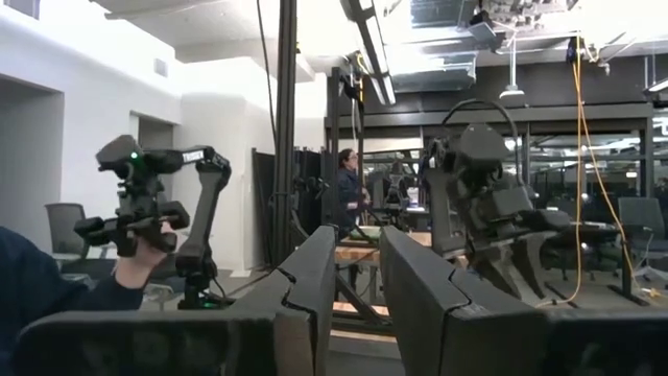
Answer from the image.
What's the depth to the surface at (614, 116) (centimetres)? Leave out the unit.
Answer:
415.0
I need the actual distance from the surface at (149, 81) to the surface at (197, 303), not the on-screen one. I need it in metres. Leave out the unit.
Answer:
3.955
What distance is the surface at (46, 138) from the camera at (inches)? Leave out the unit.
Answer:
123.8
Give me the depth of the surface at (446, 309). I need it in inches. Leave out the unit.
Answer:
2.4
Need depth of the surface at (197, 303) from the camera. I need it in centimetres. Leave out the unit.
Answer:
85.5
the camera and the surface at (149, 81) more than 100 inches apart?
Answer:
yes
